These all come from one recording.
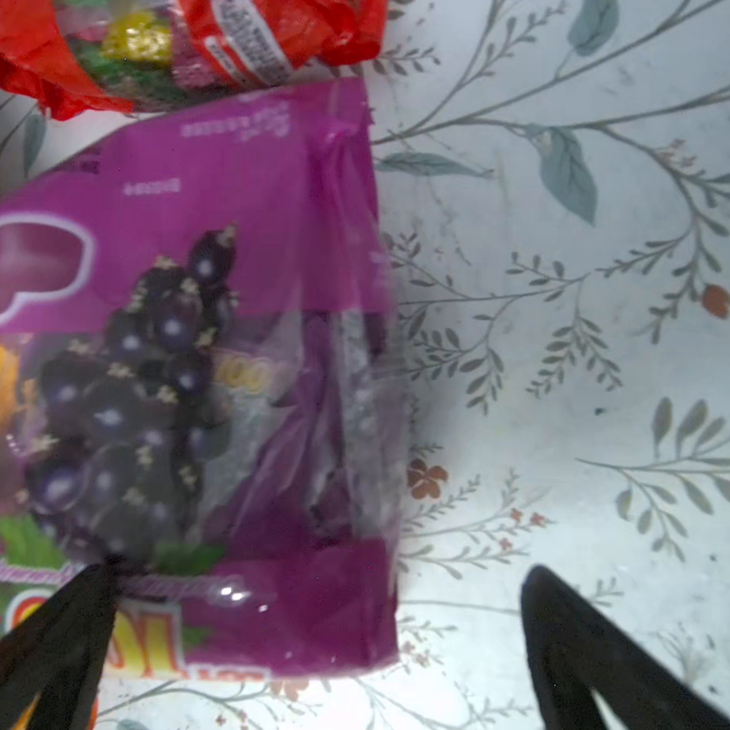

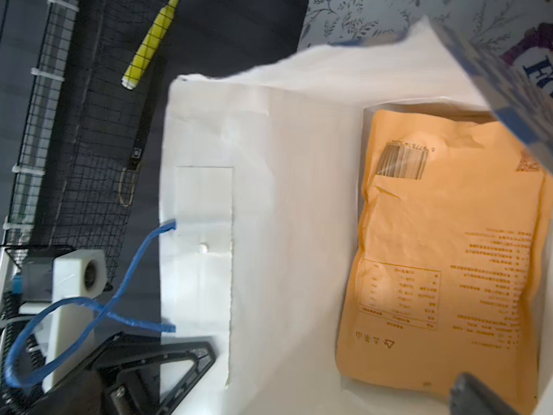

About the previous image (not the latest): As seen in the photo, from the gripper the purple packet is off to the left.
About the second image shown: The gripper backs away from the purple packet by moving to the left.
